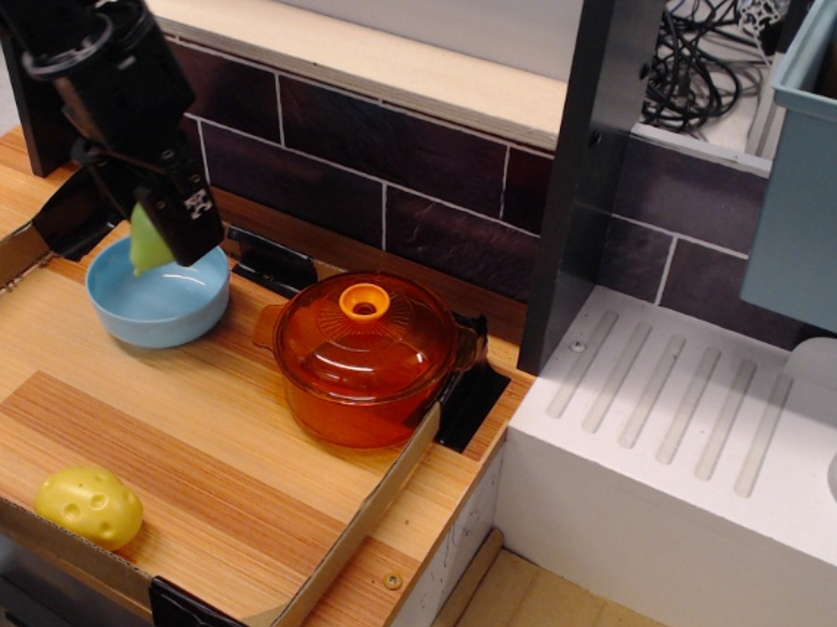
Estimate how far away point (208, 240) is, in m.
0.426
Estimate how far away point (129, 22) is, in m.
0.366
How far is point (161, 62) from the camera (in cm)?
38.2
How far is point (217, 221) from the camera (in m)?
0.416
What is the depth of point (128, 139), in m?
0.389
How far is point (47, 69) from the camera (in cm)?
35.5
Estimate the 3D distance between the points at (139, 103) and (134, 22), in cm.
3.4
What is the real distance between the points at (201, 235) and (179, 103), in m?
0.061
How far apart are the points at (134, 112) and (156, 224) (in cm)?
4.9
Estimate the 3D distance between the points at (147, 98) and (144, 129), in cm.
1.4
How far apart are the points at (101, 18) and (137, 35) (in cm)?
1.7
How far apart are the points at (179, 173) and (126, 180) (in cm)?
8.5
